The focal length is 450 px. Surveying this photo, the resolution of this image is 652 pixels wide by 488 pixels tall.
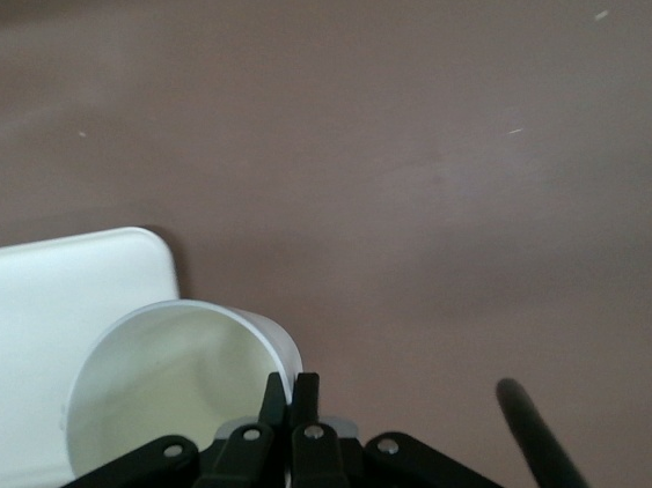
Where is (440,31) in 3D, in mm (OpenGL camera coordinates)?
(100, 186, -386)

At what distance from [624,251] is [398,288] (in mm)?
204

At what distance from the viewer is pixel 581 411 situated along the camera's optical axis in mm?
403

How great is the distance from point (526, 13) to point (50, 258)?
0.47 meters

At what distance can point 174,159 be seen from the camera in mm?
389

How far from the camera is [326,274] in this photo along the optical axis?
15.56 inches

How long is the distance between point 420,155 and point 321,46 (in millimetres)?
129

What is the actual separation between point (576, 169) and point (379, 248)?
18.7cm

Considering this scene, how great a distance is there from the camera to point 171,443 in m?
0.11

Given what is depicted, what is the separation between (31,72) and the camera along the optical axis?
15.13 inches

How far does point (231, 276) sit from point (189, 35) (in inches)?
8.47

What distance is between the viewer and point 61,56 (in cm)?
38.4

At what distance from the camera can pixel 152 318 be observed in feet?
0.60

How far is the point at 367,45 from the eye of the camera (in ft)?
1.27

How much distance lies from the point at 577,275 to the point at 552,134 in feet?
0.42

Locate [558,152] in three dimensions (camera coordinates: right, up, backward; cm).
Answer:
(20.5, 8.1, -39.2)

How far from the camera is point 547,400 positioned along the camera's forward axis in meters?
0.40

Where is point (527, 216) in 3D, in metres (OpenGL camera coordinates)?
(0.178, 0.024, -0.395)
